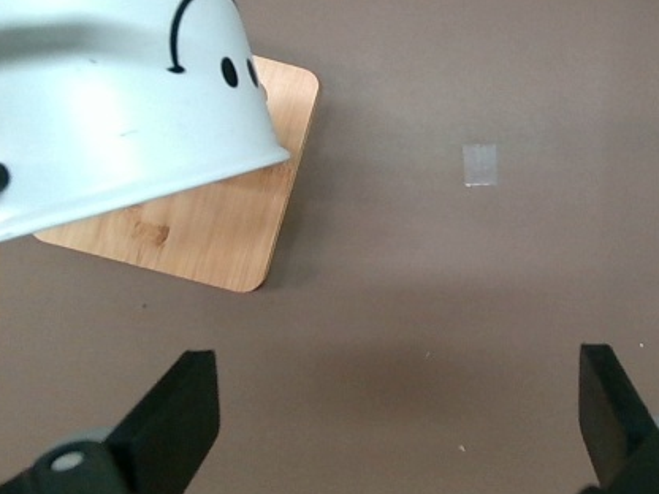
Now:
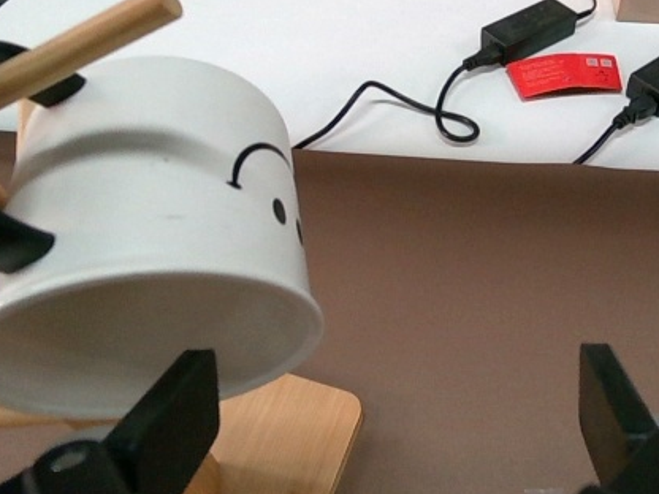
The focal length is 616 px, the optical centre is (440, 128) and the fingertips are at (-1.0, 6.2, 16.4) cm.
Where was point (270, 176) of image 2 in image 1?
[210, 32]
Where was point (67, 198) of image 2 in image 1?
out of view
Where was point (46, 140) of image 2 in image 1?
out of view
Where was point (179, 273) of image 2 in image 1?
[154, 197]
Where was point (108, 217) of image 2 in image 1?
[56, 144]
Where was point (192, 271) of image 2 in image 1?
[166, 193]
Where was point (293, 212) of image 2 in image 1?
[242, 56]
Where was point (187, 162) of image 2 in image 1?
[118, 57]
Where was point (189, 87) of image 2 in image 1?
out of view
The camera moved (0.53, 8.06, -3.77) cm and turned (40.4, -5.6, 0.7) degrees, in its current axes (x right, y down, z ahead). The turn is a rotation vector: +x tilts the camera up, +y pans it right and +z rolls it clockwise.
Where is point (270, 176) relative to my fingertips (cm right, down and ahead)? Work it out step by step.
Same point in image 1: (210, 32)
Lens distortion: small
Without the rotation = (210, 32) rotated by (-40.4, 5.6, -0.7) degrees = (250, 505)
Shift in y = 505 - 176 = 329 px
Pixels from centre = 505 - 128 = 377 px
Depth = (focal length * move down - pixels from centre * move ahead) / shift = (616 * 8.06 - 377 * (-3.77)) / 329 = (4964.96 - (-1421.29)) / 329 = 6386.25 / 329 = 19.4 cm
Right of the camera = (x - centre x) * depth / focal length = (270 - 440) * 19.4 / 616 = -5.4 cm
Down from the camera = (y - centre y) * depth / focal length = (176 - 128) * 19.4 / 616 = 1.5 cm
Offset = (right, down, depth) - fingertips = (-5.4, 1.5, 19.4) - (-1.0, 6.2, 16.4) = (-4.4, -4.7, 3.0) cm
Between the fingers? no
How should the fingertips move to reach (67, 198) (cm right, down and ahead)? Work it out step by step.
Same point in image 1: out of view, so can't triangulate
Estimated depth ≈ 16.1 cm
Right of the camera ≈ -9.9 cm
Down from the camera ≈ 1.8 cm
Offset = (right, down, depth) - fingertips = (-9.9, 1.8, 16.1) - (-1.0, 6.2, 16.4) = (-8.9, -4.4, -0.3) cm
Between the fingers? no
